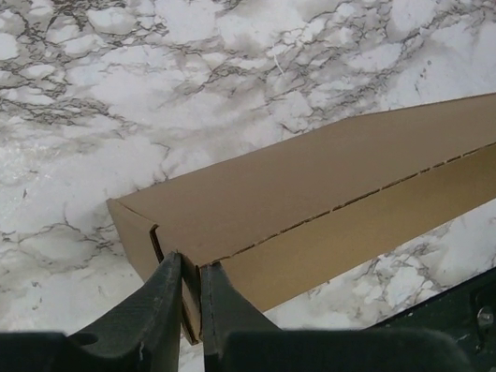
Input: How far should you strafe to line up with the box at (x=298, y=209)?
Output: right by 4.1 centimetres
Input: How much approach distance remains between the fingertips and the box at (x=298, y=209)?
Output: roughly 2.1 centimetres
